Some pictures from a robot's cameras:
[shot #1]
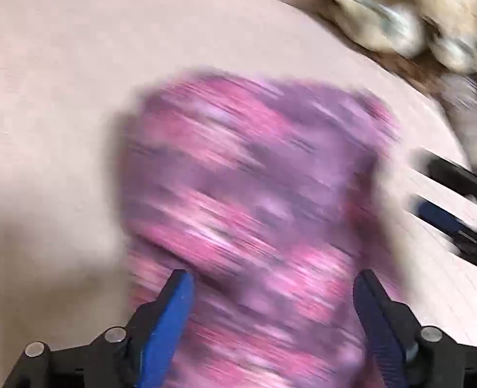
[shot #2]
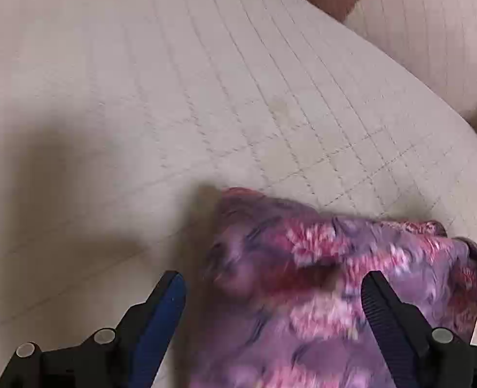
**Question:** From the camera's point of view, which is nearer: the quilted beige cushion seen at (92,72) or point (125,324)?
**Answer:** point (125,324)

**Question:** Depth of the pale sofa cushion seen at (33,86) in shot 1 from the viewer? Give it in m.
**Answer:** 0.226

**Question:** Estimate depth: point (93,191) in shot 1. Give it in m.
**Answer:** 0.201

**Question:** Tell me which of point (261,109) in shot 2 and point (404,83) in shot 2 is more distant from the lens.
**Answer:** point (404,83) in shot 2

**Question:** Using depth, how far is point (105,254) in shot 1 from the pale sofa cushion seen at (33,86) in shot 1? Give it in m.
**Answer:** 0.183

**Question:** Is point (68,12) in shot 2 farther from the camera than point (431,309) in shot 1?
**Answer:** no

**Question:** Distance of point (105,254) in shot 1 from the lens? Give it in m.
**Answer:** 0.185

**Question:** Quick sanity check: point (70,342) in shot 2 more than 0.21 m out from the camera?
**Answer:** no

